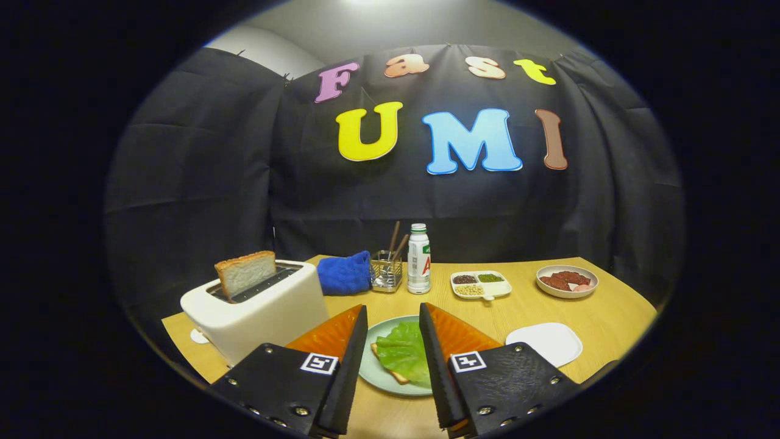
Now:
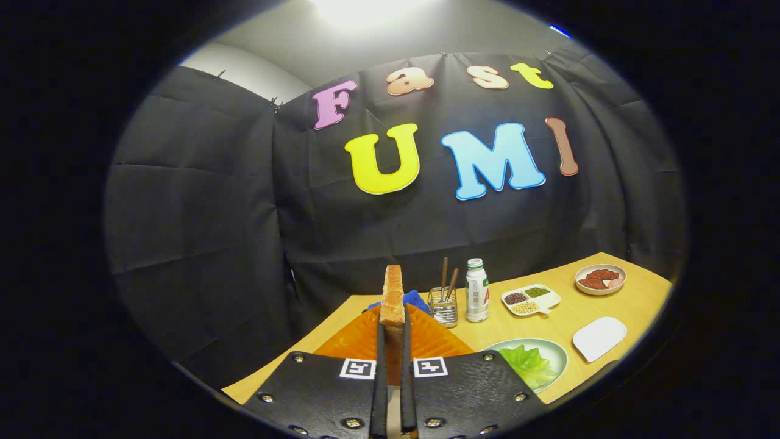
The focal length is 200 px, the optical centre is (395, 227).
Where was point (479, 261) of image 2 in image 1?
[422, 225]
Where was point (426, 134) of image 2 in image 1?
[410, 112]
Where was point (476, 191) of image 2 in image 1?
[446, 167]
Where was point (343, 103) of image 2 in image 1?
[343, 82]
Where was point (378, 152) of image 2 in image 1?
[363, 125]
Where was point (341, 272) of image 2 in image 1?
[315, 233]
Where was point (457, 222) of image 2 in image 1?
[424, 195]
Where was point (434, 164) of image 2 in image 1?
[413, 139]
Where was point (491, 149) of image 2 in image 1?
[469, 130]
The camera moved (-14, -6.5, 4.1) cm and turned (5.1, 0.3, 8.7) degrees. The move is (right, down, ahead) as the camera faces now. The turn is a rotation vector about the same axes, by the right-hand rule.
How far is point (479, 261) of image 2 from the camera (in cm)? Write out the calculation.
Match in image 1: (422, 225)
Lens distortion: too large to triangulate
Depth ~ 44.7 cm
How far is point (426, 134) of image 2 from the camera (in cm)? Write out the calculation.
Match in image 1: (410, 112)
Lens distortion: too large to triangulate
Depth ~ 69.8 cm
